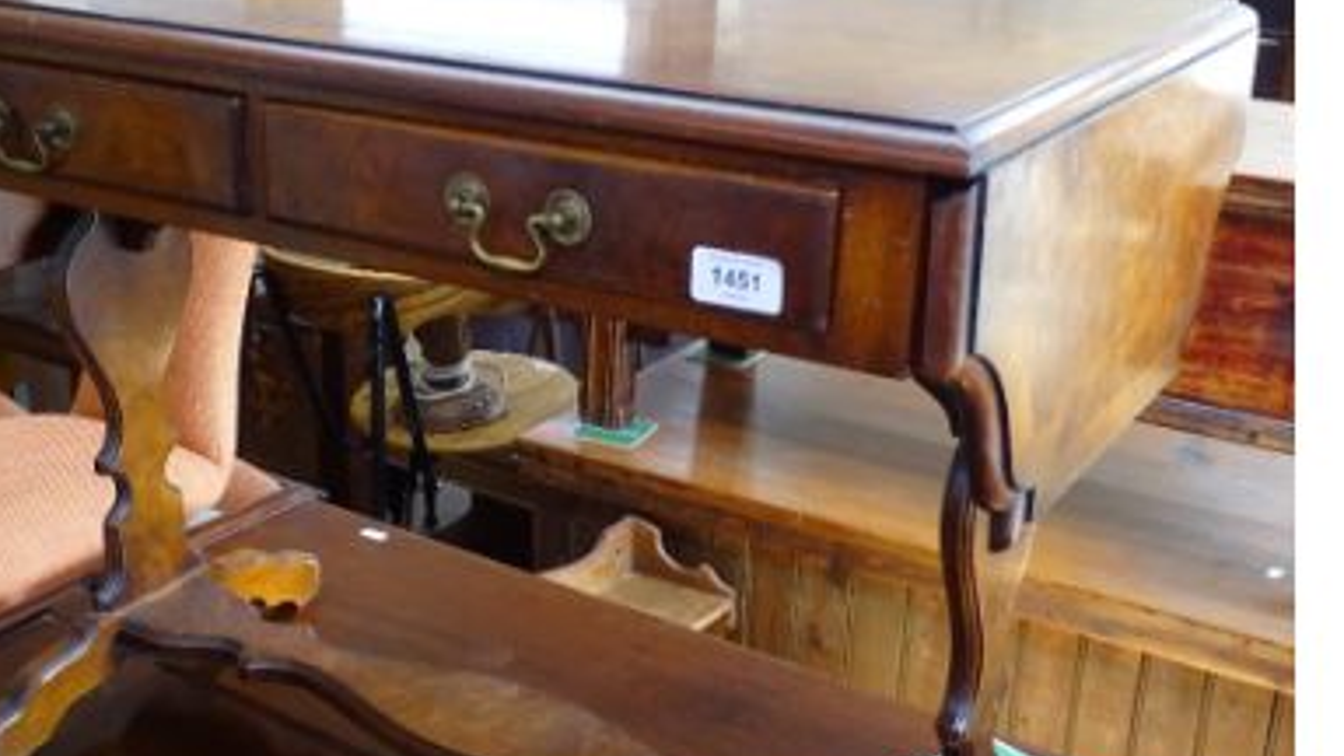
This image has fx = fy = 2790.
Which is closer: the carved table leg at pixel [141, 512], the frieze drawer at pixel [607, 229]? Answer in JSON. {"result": "frieze drawer"}
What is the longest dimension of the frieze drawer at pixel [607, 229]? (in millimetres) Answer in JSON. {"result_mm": 317}
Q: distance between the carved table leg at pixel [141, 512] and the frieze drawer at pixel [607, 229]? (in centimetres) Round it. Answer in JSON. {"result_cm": 56}
